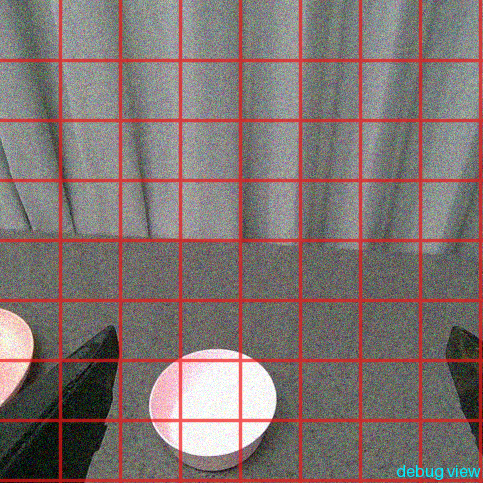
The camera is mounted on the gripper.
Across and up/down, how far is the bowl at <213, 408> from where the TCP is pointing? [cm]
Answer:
left by 3.9, down by 29.2
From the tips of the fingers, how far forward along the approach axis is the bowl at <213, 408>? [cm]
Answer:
20.6
